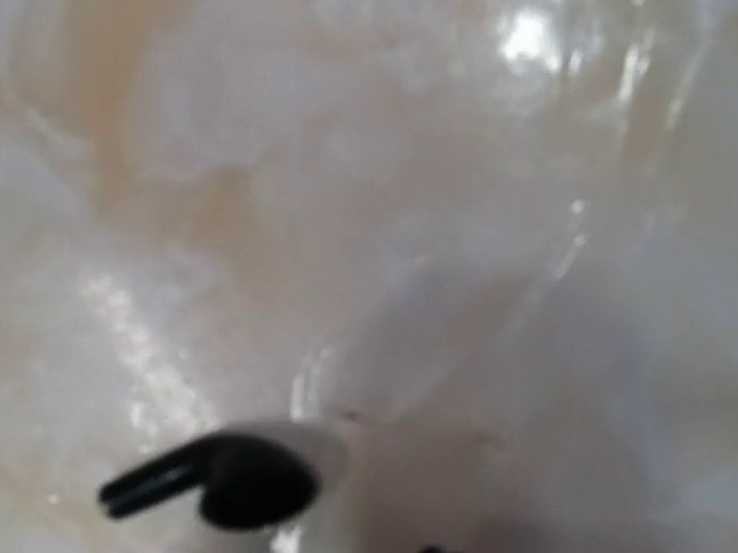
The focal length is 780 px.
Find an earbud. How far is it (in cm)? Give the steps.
Position in the image: (256, 484)
Opposite edges: (206, 520), (215, 434)
Size in the image = √((215 − 206)² + (520 − 434)²) = 86 px
Actual size ≈ 1.2 cm
Distance = focal length × actual size ÷ size in the image = 780 × 1.2 ÷ 86 = 10.9 cm
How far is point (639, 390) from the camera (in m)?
0.09
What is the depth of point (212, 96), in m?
0.11
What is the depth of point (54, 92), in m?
0.12
